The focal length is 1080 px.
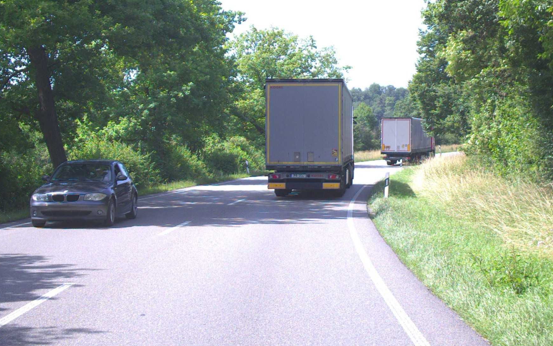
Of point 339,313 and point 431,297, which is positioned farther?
point 431,297

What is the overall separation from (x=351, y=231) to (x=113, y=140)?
93.8 ft

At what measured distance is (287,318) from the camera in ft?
33.8

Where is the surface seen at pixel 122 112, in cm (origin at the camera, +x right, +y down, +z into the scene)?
(-745, -289, 5221)

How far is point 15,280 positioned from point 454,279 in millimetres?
5295

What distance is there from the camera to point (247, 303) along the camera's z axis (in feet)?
37.0

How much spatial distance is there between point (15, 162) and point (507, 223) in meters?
15.9

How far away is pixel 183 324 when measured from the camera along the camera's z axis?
9810mm

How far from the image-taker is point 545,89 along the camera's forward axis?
29855mm

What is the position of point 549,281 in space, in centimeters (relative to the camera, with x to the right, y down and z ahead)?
(298, 118, 1179)

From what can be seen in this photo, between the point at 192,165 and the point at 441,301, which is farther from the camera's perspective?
the point at 192,165

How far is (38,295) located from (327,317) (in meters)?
3.38

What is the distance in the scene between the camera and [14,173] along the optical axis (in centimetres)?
3064

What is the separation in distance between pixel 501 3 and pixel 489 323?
15970 millimetres

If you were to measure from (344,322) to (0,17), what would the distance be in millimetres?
17413

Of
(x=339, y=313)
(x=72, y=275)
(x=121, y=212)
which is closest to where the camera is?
(x=339, y=313)

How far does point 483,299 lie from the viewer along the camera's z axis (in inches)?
414

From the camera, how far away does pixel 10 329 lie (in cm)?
954

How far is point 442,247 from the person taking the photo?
1583 centimetres

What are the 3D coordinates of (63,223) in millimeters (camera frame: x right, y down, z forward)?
(-4670, 1105, 23778)

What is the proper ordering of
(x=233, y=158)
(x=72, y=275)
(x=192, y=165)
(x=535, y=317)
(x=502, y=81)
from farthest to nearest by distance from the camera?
(x=233, y=158), (x=192, y=165), (x=502, y=81), (x=72, y=275), (x=535, y=317)

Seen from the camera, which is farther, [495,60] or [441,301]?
[495,60]

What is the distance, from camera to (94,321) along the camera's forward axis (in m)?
9.93
